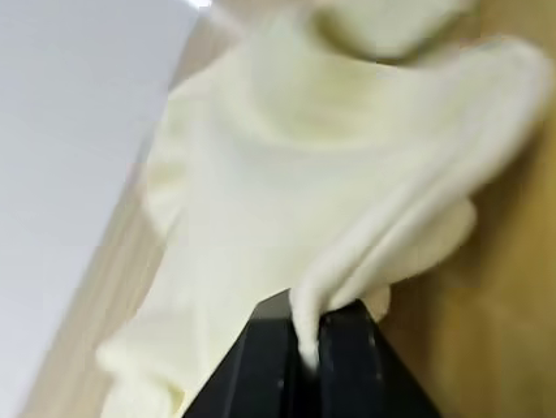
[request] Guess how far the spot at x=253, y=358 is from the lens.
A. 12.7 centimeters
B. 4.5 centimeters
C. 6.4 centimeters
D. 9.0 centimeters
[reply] C
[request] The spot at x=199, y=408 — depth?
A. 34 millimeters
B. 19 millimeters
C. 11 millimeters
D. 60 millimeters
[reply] D
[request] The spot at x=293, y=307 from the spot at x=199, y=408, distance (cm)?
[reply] 2.3 centimeters
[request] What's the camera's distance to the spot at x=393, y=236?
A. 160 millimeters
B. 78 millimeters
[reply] B
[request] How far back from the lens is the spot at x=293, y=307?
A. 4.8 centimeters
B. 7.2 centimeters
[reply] B
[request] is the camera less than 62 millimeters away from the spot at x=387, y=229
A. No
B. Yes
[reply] A
